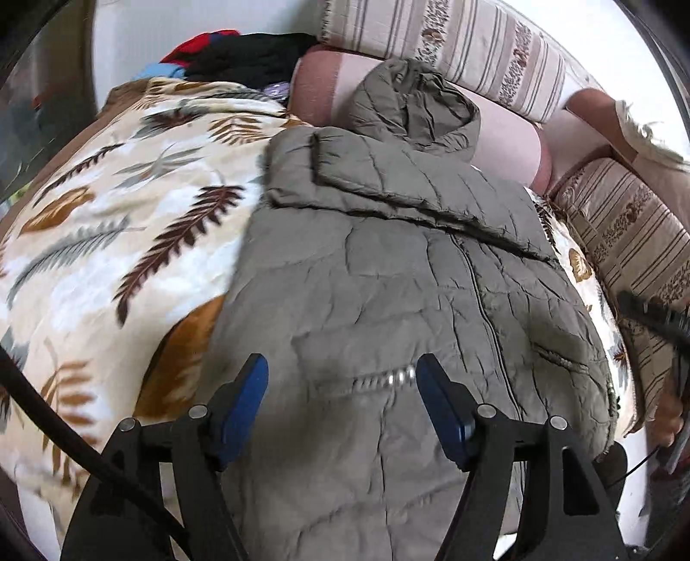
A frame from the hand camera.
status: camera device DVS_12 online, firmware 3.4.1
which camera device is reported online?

DVS_12

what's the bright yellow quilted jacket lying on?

The quilted jacket is grey, not yellow, and it's lying on a cream leaf-print blanket.

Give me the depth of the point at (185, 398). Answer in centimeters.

around 16.5 cm

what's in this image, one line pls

A grey quilted jacket is spread out on a leaf-patterned blanket, with two black gripper fingers in front of it and striped cushions behind.

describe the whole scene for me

A grey quilted jacket with a hood lies folded at the top on a cream blanket printed with brown and grey leaves. Striped and pink cushions sit behind and to the right, and a small pile of dark, red and blue fabric is at the back left. Black gripper fingers with blue inner pads reach in from the bottom, and part of another gripper and a hand show at the right edge.

